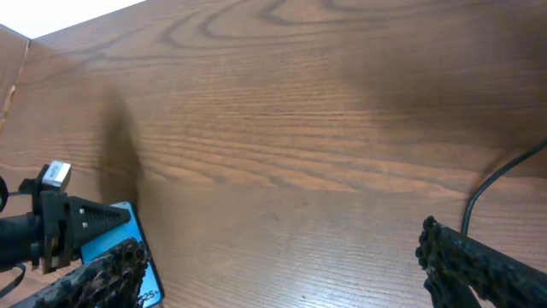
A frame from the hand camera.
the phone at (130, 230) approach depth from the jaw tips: 23.4 centimeters
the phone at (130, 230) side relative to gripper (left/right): Left
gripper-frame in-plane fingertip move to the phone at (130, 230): Left 20.0 centimeters, down 19.0 centimeters
